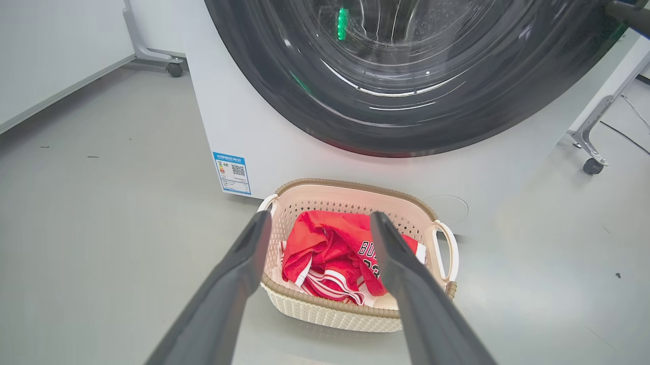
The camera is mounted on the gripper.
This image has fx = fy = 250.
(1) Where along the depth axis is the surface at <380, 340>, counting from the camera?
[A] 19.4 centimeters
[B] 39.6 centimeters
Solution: B
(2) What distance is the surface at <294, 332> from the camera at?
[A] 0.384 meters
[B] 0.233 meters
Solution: A
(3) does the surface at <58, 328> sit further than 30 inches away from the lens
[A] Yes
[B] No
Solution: B
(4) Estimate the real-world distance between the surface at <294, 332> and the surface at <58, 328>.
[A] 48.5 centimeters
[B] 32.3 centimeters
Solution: B
